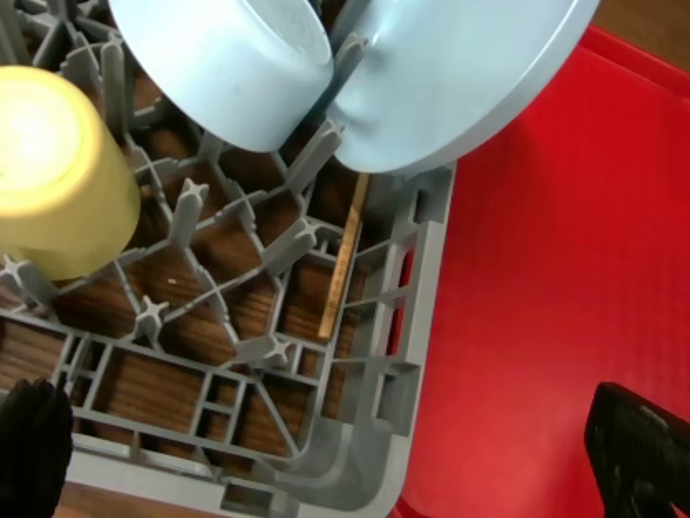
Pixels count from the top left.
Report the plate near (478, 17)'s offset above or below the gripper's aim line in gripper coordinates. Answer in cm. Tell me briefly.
Shift 4.6 cm up.
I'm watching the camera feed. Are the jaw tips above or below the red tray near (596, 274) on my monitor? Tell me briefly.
The jaw tips appear below the red tray near (596, 274) in the picture.
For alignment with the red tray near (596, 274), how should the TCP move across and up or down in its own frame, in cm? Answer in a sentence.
It's 20.1 cm to the right and 14.1 cm down in the gripper's frame.
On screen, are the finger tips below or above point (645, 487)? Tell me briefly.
In the image, the finger tips are above point (645, 487).
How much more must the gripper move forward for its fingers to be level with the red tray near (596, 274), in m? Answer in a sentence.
The red tray near (596, 274) lies ahead of the gripper tips, along the gripper axis, by 0.273 m.
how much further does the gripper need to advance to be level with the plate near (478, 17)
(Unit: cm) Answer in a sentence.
Measured along the approach axis, the fingertips are short of the plate near (478, 17) by 21.2 cm.
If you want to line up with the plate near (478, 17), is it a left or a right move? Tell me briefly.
The plate near (478, 17) is positioned to the gripper's right.
